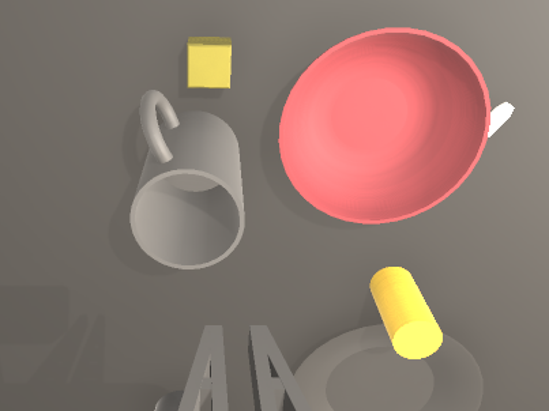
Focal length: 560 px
The spot at (60,27) sits 334 mm from the gripper's fingertips.
From the end effector fingertips to the plug it is 366 mm.
Distance from the claw tips to the block is estimated at 282 mm.
Relative to the end effector, the mug seen at (187,203) falls on the left.
Distance from the claw tips to the spot at (526,34) is estimated at 379 mm.
